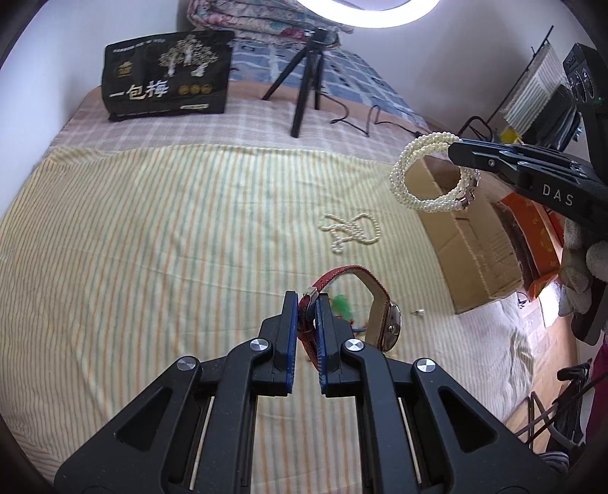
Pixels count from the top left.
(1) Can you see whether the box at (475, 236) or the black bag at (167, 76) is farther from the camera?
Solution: the box
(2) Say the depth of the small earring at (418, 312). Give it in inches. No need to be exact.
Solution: approx. 10 inches
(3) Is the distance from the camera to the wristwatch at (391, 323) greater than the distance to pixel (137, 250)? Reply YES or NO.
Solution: NO
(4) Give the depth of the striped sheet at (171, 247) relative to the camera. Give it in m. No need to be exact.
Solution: approx. 0.21 metres
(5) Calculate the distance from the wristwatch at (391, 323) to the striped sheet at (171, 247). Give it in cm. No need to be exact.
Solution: approx. 21 centimetres
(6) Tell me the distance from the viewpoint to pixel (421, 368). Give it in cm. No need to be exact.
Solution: approx. 6 centimetres
